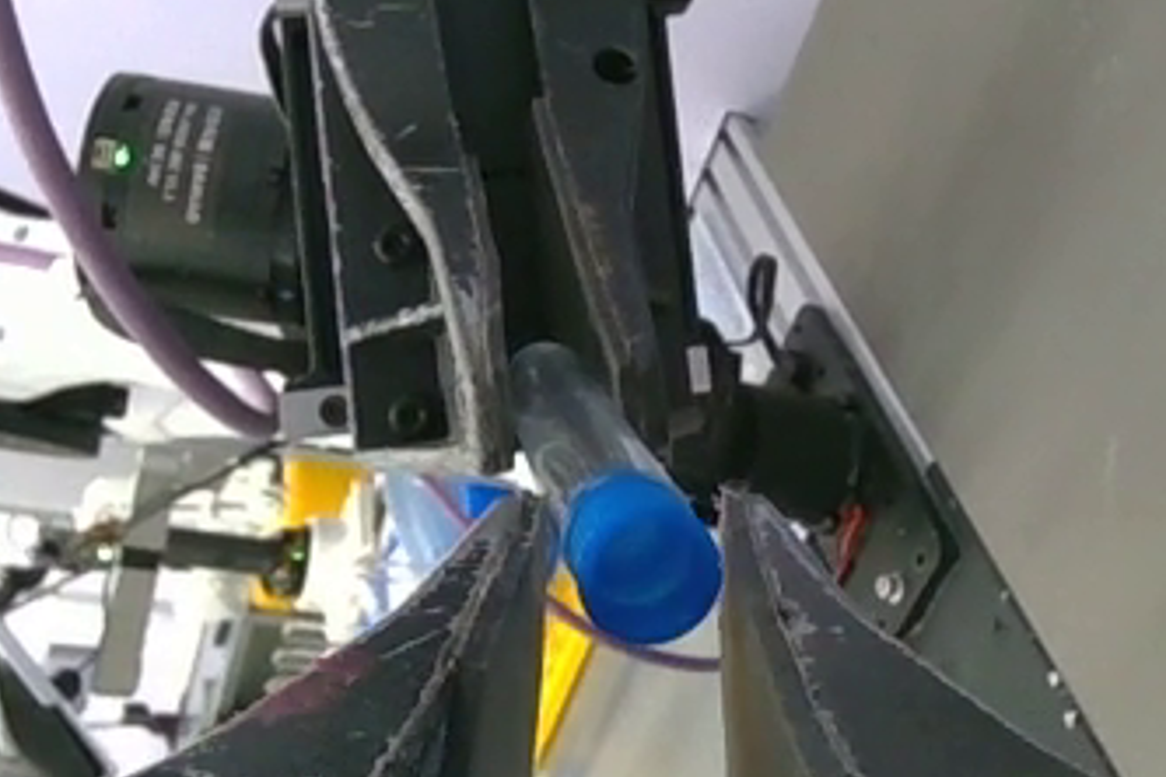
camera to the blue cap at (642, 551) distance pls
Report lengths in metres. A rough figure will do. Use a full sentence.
The depth of the blue cap at (642, 551) is 0.12 m.
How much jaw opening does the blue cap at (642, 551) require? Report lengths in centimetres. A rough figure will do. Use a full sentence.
The width of the blue cap at (642, 551) is 1 cm.
